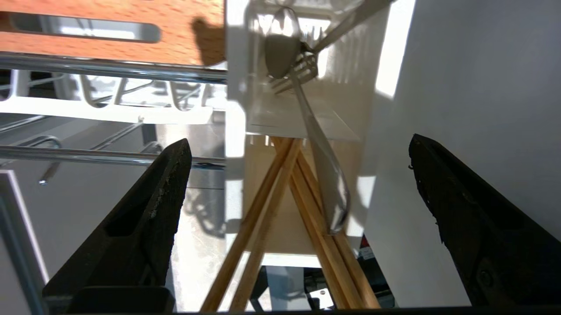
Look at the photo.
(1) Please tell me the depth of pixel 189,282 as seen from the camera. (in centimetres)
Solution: Looks like 90.0cm.
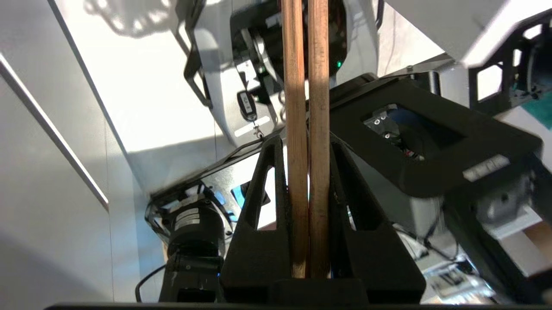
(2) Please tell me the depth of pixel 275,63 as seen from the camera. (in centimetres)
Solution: Looks like 74.5cm.
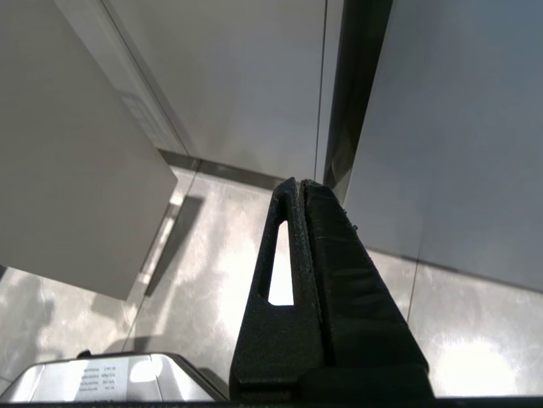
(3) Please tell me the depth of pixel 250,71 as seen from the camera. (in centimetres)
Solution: Looks like 52.8cm.
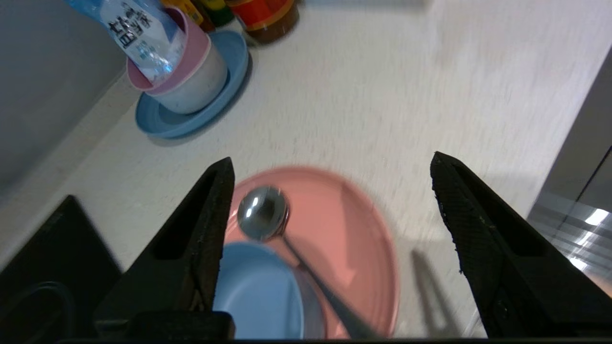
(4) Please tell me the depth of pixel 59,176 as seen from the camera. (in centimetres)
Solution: Looks like 57.1cm.
